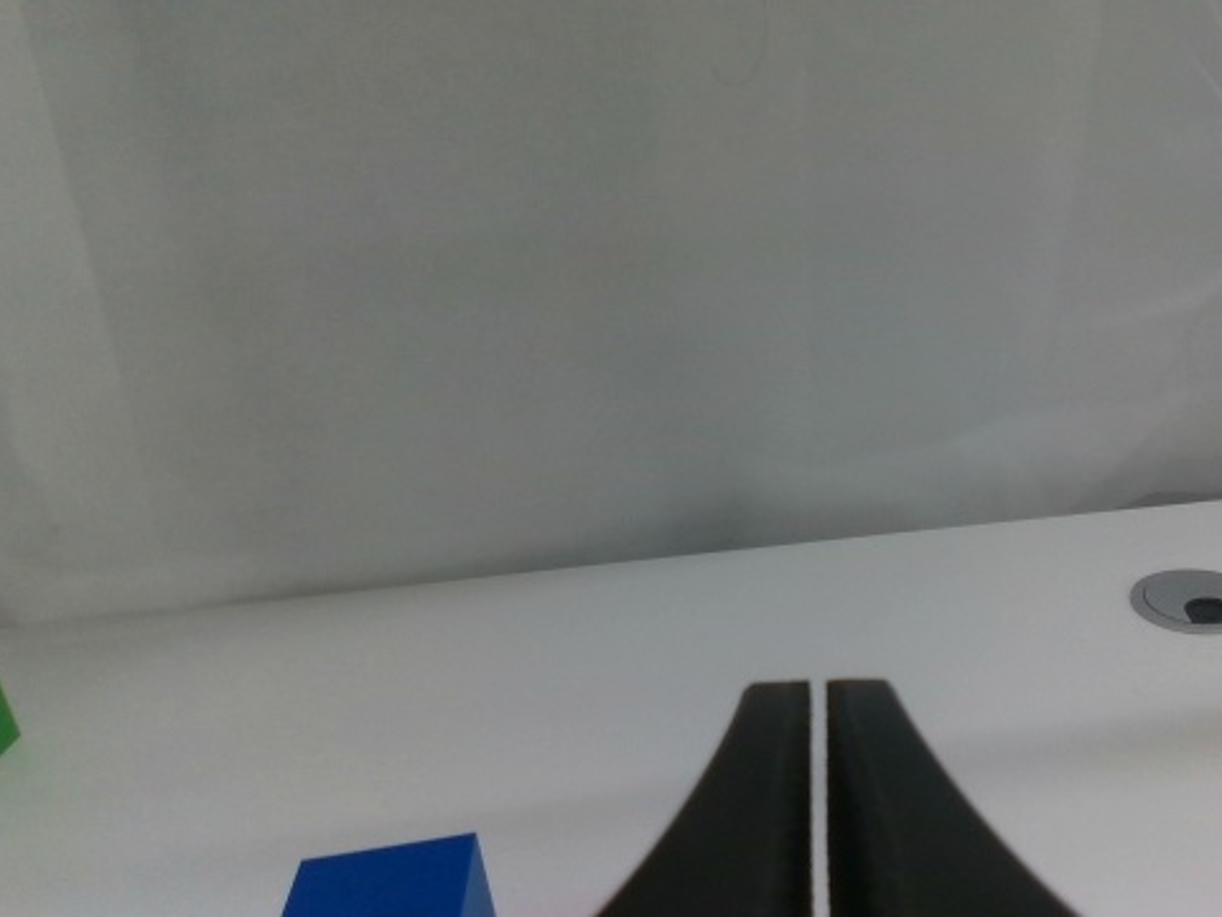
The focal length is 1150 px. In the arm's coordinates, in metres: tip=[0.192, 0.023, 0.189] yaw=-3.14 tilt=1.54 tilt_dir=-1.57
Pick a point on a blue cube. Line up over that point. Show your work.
Blue cube: at (342, 877)
Where the gripper would land: (844, 763)
Error right in the picture ≈ -0.134 m
Error up in the picture ≈ 0.158 m (as if seen from straight overhead; perspective puts the point's pixel below the landing spot)
Picture right, in the arm's axes = (cos(yaw), sin(yaw)) = (cos(-3.14), sin(-3.14)) = (-1.000, -0.002)
Picture up, in the arm's axes = (-sin(yaw), cos(yaw)) = (0.002, -1.000)
Move = error right * picture right + error up * picture up = -0.134 * (-1.000, -0.002) + 0.158 * (0.002, -1.000) = (0.134, -0.158) m
Goal = tip + move = (0.192, 0.023) + (0.134, -0.158) = (0.326, -0.135) m
Distance to move = sqrt(0.134^2 + (-0.158)^2) = 0.207 m
Lined up already (within 0.02 m)? 0.207 >= 0.02, so no
